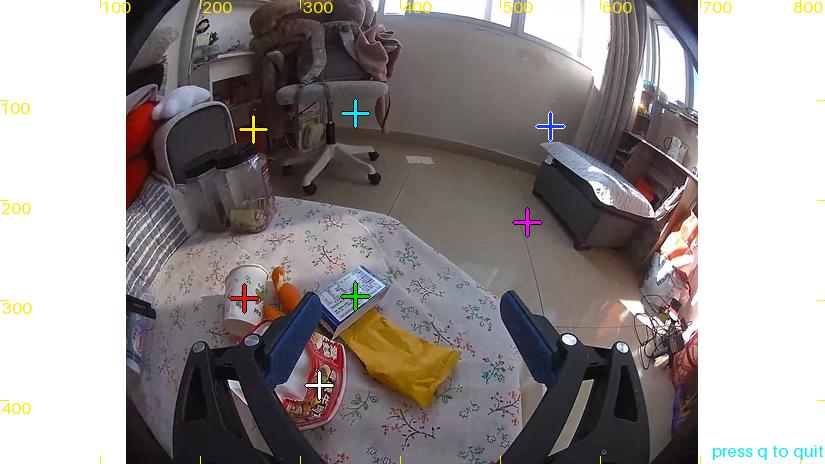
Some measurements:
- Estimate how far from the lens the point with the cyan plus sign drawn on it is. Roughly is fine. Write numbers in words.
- one hundred fifty-five centimetres
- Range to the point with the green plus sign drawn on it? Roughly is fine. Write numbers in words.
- twenty-six centimetres
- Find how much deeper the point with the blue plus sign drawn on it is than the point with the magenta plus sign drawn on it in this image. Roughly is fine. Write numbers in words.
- thirty-one centimetres
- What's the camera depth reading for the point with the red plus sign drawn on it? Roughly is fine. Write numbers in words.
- twenty centimetres
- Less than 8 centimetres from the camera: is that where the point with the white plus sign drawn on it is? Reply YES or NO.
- NO
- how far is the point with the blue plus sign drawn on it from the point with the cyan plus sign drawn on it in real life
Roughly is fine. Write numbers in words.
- one hundred fifty-four centimetres
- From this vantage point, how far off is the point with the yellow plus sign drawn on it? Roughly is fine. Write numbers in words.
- ninety-three centimetres
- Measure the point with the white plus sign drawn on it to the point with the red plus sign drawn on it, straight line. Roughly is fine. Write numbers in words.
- fourteen centimetres
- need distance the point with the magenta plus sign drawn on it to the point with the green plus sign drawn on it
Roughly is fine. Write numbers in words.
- ninety-six centimetres
